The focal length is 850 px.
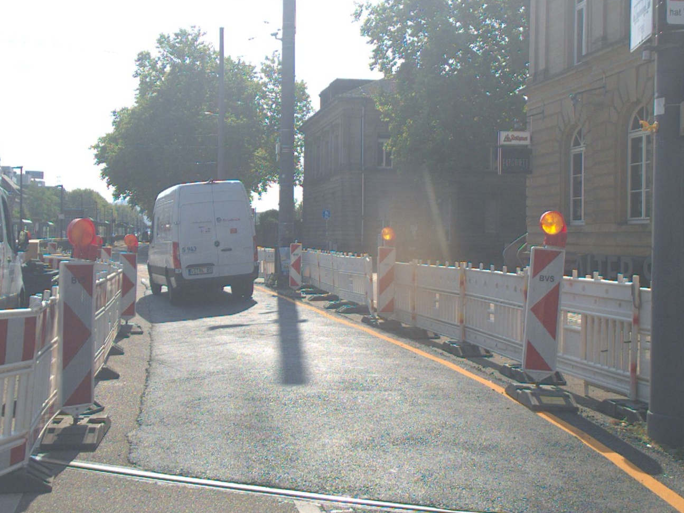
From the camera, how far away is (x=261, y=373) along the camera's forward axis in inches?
355

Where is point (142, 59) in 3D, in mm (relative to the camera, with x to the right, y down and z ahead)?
(-16820, -15836, 71252)

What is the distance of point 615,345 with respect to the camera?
7.67 m

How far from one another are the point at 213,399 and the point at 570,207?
775 inches

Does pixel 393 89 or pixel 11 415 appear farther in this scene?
pixel 393 89

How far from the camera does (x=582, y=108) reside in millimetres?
24024

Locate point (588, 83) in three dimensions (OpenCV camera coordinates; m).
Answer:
(6.81, -4.56, 23.66)

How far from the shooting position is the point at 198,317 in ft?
53.6

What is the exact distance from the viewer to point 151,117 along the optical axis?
232ft

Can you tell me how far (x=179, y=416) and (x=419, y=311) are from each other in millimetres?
6810

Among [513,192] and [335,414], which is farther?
[513,192]

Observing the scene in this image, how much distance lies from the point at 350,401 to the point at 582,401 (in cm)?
205

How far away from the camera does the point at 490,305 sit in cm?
1044

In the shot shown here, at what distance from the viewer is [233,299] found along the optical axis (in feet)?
64.2

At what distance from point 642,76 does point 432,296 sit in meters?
10.4

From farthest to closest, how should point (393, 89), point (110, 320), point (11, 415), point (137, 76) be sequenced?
point (137, 76) → point (393, 89) → point (110, 320) → point (11, 415)

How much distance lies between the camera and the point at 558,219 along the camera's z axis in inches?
1004

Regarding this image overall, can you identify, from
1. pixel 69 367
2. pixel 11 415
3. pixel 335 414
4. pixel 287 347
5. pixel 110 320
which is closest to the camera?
pixel 11 415

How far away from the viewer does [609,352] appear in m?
7.80

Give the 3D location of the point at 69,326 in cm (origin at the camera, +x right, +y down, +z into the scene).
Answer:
(-202, 50, 629)

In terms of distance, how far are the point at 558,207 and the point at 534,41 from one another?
17.8 feet

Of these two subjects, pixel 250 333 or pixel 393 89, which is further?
pixel 393 89

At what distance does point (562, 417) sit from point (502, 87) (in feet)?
122
